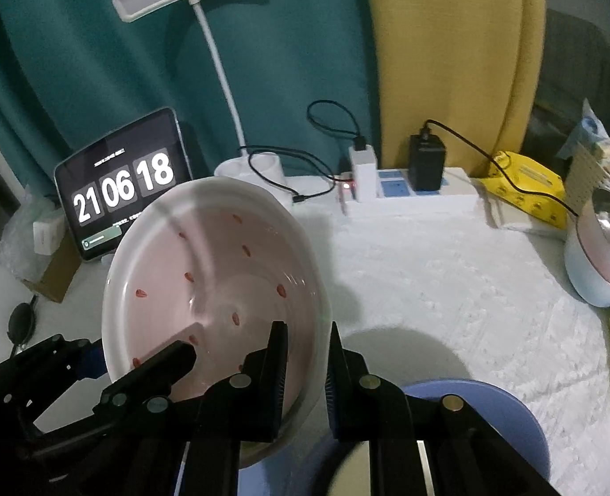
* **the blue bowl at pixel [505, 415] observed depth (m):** 0.113
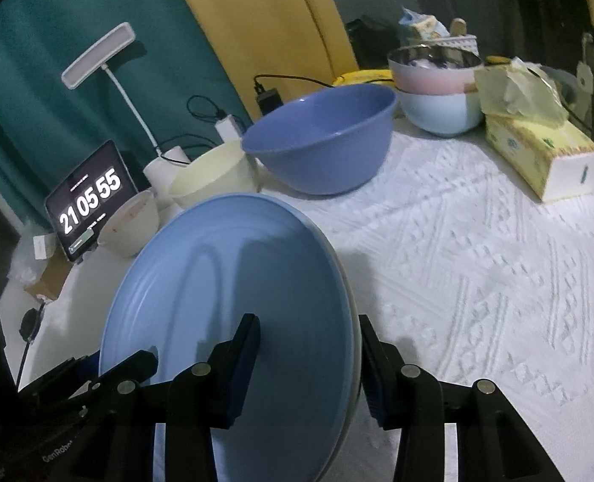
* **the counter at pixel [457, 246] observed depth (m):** 0.170
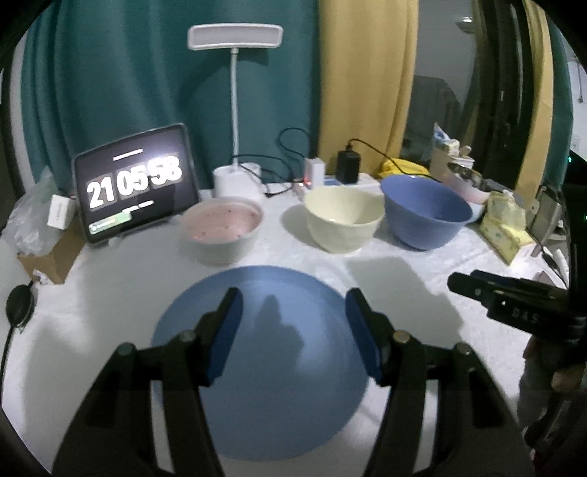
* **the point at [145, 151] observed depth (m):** 0.333
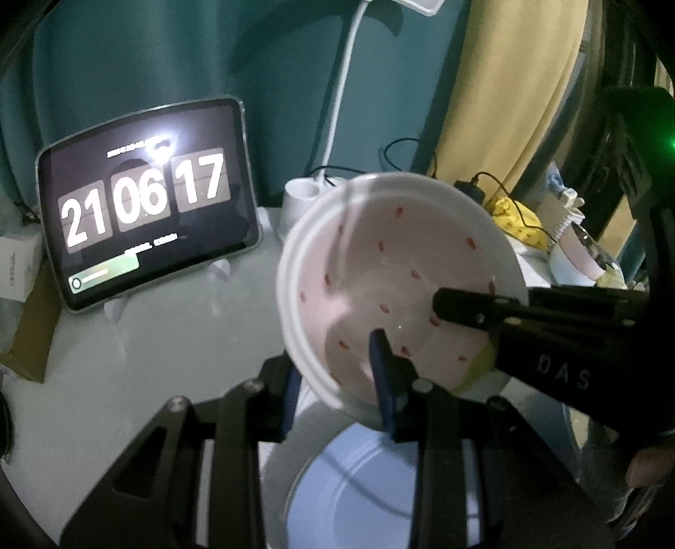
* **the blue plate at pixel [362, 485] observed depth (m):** 0.139
